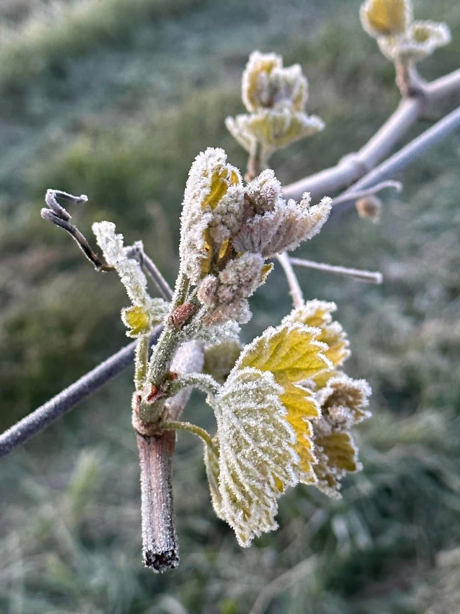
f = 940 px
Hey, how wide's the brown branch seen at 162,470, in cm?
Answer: 0.7 cm
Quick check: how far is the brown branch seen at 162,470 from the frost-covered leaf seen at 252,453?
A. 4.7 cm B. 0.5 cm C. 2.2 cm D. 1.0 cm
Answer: C
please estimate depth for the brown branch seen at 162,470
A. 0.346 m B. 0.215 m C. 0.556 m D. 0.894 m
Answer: B
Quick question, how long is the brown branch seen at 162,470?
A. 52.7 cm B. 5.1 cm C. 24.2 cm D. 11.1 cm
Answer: B
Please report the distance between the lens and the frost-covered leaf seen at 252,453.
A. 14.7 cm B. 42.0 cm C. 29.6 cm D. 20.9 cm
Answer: D
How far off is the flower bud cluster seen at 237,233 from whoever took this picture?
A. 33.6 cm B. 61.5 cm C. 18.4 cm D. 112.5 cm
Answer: C
